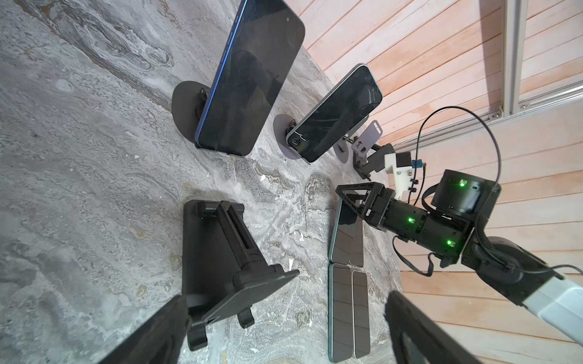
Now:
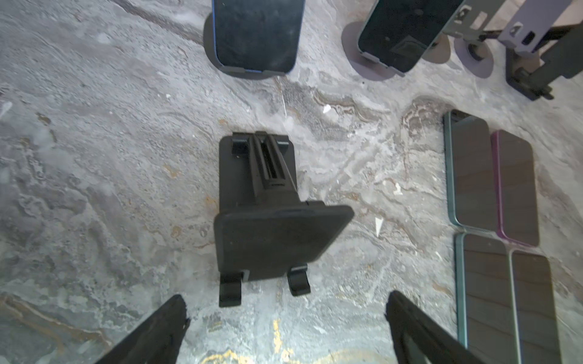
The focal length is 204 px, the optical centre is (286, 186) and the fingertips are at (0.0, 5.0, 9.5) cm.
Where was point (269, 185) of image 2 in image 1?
[248, 255]
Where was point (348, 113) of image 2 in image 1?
[275, 181]
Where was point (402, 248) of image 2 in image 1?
[303, 278]
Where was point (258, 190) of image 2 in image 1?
[241, 260]
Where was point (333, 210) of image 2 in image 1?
[291, 273]
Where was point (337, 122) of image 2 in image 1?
[269, 188]
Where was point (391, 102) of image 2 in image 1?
[300, 175]
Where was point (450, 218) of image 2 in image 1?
[328, 255]
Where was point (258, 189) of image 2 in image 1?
[241, 259]
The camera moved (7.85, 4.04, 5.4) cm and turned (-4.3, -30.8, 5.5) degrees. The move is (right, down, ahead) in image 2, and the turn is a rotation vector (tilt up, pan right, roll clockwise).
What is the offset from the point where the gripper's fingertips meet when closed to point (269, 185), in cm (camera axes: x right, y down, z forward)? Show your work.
Same point in image 1: (248, 255)
Lens distortion: small
Without the rotation = (248, 255) rotated by (4.3, 30.8, -5.5) degrees = (367, 239)
Parallax in x = 367 - 269 = 98 px
Pixels from centre = 367 - 286 = 81 px
Depth = (focal length × move right - pixels from centre × move ahead) / parallax = (204 × 7.85 - 81 × 5.4) / 98 = (1601.4 - 437.4) / 98 = 1164 / 98 = 11.9 cm
Right of the camera = (x - centre x) × depth / focal length = (269 - 286) × 11.9 / 204 = -1.0 cm
Down from the camera = (y - centre y) × depth / focal length = (185 - 186) × 11.9 / 204 = -0.1 cm
From the fingertips = (right, down, depth) - fingertips = (-1.0, -0.1, 11.9) - (0.0, 5.0, 9.5) = (-1.0, -5.1, 2.4) cm
Is that point where the fingertips would close? no
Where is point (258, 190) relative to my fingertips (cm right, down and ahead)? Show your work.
Same point in image 1: (241, 260)
Lens distortion: small
Without the rotation = (241, 260) rotated by (4.3, 30.8, -5.5) degrees = (360, 244)
Parallax in x = 360 - 258 = 102 px
Pixels from centre = 360 - 286 = 74 px
Depth = (focal length × move right - pixels from centre × move ahead) / parallax = (204 × 7.85 - 74 × 5.4) / 102 = (1601.4 - 399.6) / 102 = 1201.8 / 102 = 11.8 cm
Right of the camera = (x - centre x) × depth / focal length = (258 - 286) × 11.8 / 204 = -1.6 cm
Down from the camera = (y - centre y) × depth / focal length = (190 - 186) × 11.8 / 204 = 0.2 cm
From the fingertips = (right, down, depth) - fingertips = (-1.6, 0.2, 11.8) - (0.0, 5.0, 9.5) = (-1.6, -4.8, 2.3) cm
Is that point where the fingertips would close? no
